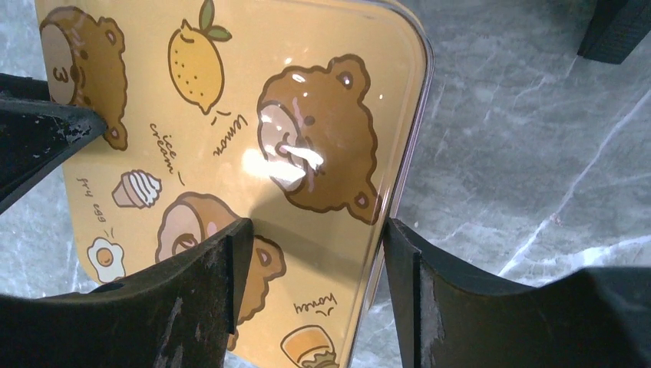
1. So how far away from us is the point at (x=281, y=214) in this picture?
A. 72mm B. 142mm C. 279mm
B
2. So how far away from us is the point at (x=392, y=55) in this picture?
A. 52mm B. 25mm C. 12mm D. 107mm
D
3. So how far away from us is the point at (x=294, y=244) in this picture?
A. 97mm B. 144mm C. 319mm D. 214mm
B
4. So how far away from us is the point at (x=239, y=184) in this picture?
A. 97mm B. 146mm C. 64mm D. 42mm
B
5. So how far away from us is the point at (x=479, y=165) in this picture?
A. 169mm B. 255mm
A
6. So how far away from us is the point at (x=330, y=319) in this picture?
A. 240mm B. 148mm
B
